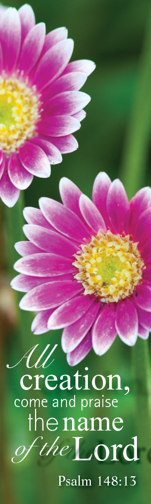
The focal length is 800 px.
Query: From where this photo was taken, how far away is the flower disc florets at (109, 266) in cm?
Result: about 23.1 cm
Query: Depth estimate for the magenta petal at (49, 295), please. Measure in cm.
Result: about 22.1 cm
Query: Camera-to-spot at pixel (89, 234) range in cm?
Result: about 22.8 cm
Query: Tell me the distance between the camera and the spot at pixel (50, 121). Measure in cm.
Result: about 23.1 cm
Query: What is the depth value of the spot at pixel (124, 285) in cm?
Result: about 22.4 cm
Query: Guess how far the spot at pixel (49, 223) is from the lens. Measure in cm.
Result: about 22.5 cm
